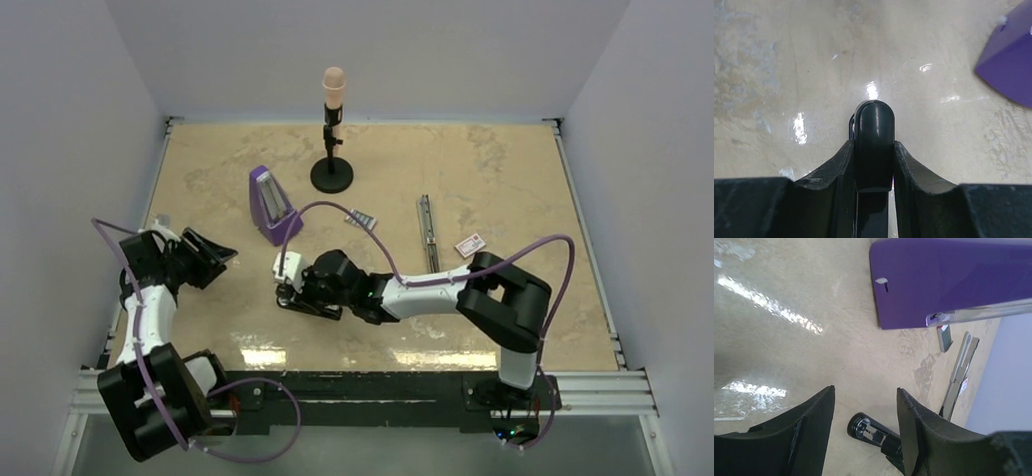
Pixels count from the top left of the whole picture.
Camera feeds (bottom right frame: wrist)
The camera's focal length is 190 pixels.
The real-world distance between point (871, 303) and the stand at pixel (859, 427) is approximately 0.167 meters.
From the look of it, point (873, 463) is 0.342 meters from the camera.
The camera is separated from the stand at pixel (859, 427) by 0.266 meters.
